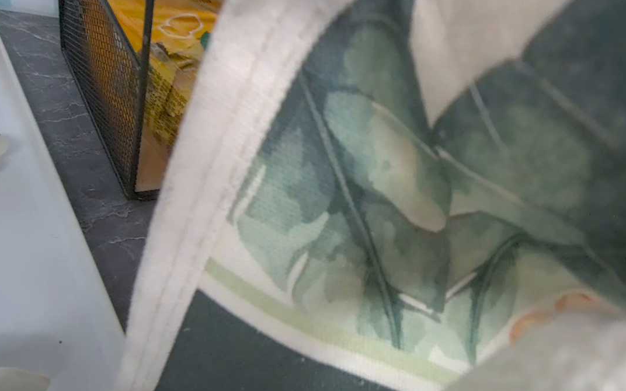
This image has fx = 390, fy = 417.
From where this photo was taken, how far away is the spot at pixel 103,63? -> Approximately 295 millimetres
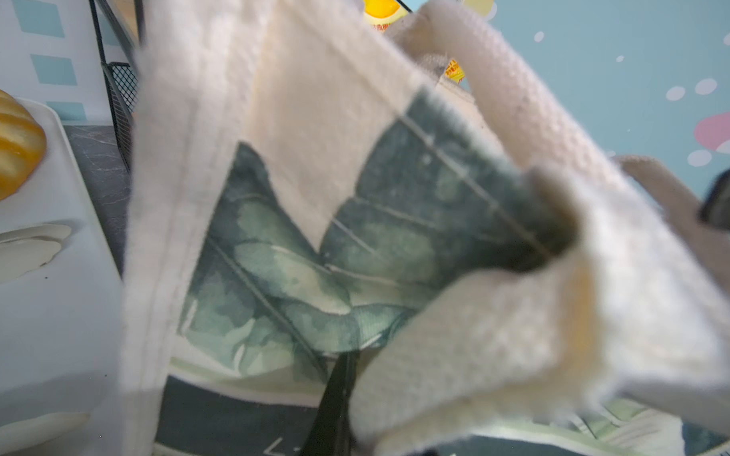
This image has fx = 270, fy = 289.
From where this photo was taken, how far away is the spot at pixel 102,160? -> Approximately 297 millimetres
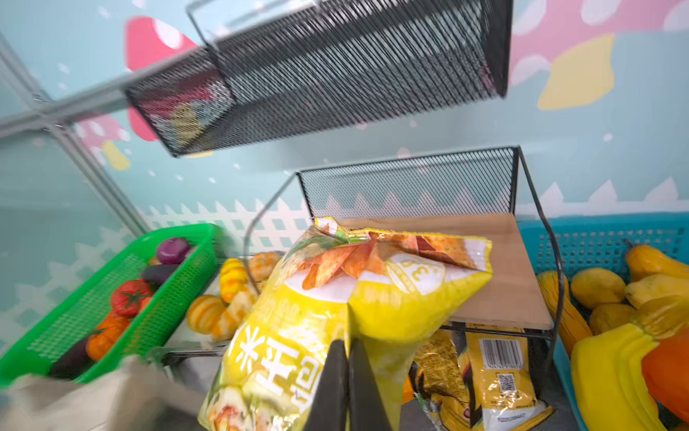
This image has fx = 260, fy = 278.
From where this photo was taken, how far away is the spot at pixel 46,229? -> Approximately 613 millimetres
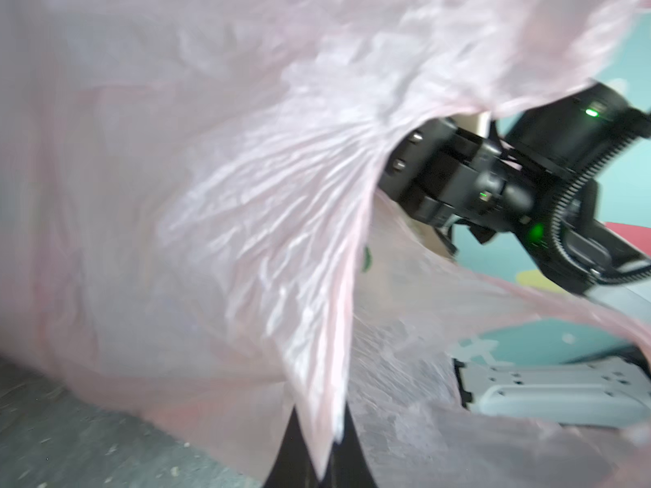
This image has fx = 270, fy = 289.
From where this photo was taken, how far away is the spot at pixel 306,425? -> Approximately 70 millimetres
